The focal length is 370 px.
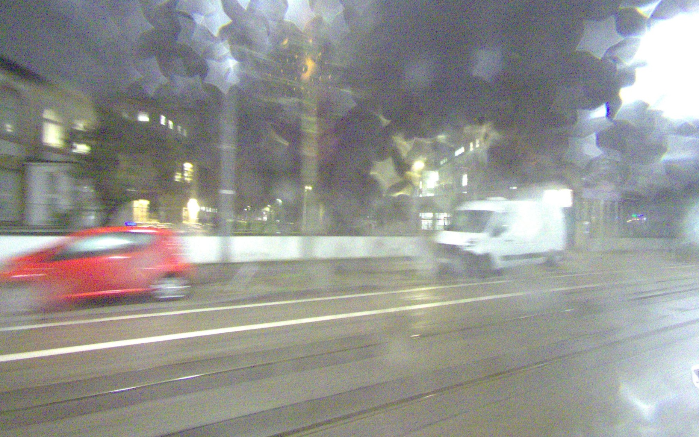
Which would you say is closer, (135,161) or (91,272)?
(91,272)

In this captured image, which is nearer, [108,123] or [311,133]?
[311,133]

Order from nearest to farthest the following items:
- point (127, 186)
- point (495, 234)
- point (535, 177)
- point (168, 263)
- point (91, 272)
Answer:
point (91, 272), point (168, 263), point (495, 234), point (127, 186), point (535, 177)

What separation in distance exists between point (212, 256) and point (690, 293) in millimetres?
12989

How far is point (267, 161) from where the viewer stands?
23973 millimetres

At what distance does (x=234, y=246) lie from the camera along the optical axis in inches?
494

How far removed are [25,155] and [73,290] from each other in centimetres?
1556

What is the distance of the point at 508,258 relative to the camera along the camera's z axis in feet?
40.1

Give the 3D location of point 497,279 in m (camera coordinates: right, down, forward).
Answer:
(4.24, 1.68, 10.61)

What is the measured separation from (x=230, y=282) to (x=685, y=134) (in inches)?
2585

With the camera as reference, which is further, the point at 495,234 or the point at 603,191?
the point at 603,191

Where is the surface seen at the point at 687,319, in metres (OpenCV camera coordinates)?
(5.74, 1.64, 6.25)

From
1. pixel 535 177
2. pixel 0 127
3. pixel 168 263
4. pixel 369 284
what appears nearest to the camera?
pixel 168 263

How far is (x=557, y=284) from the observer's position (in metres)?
9.65

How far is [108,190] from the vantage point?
1417 cm

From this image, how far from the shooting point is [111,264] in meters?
6.88

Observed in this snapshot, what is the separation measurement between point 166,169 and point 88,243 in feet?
34.5

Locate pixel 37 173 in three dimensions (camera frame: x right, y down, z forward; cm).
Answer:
(-1481, -205, 1763)

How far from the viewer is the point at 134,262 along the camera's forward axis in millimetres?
7116

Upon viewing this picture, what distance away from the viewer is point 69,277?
6.58 m

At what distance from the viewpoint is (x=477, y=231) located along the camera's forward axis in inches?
455

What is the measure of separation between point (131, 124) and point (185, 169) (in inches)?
109

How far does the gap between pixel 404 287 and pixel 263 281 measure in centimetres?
358
